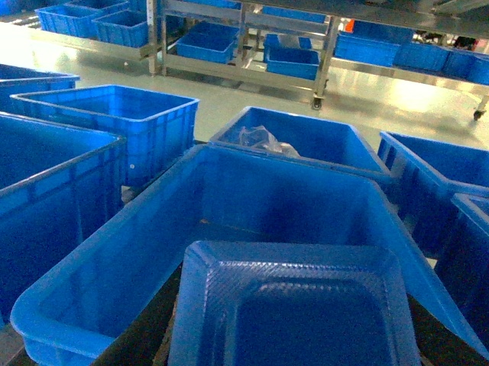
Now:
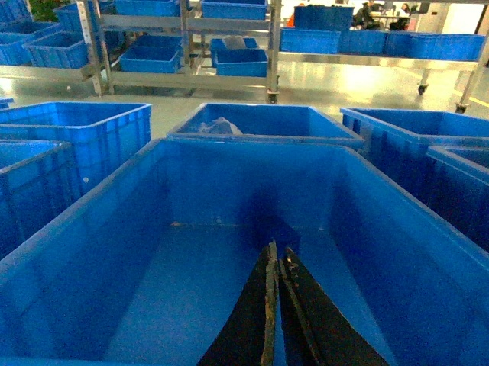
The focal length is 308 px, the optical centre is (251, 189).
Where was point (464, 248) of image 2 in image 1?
[446, 310]
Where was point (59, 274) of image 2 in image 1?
[110, 264]
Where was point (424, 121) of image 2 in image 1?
[465, 157]
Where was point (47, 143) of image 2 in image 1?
[107, 135]
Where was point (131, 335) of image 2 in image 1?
hidden
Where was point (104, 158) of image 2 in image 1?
[150, 150]
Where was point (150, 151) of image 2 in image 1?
[192, 157]
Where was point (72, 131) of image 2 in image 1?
[127, 123]
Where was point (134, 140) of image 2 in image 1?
[179, 133]
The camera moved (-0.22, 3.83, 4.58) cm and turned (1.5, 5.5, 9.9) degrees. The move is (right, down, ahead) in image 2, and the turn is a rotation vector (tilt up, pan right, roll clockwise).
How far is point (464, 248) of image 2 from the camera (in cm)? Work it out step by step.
Match in image 1: (446, 310)
Lens distortion: small
Corrected for the turn = (446, 310) rotated by (-1.5, -5.5, -9.9) degrees = (426, 281)
Shift in x = 426 − 464 = -38 px
Pixels from centre = 426 − 251 = 175 px
Depth = (focal length × move right − pixels from centre × move ahead) ÷ shift = (308 × (-0.22) − 175 × 4.58) ÷ (-38) = (-67.76 − 801.5) ÷ (-38) = -869.26 ÷ (-38) = 22.9 cm
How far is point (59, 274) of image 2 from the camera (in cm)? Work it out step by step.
Match in image 1: (110, 264)
Lens distortion: small
Corrected for the turn = (110, 264) rotated by (-1.5, -5.5, -9.9) degrees = (88, 304)
Shift in y = 304 − 274 = 30 px
Pixels from centre = 304 − 189 = 115 px
Depth = (focal length × move down − pixels from centre × move ahead) ÷ shift = (308 × 3.83 − 115 × 4.58) ÷ 30 = (1179.64 − 526.7) ÷ 30 = 652.94 ÷ 30 = 21.8 cm
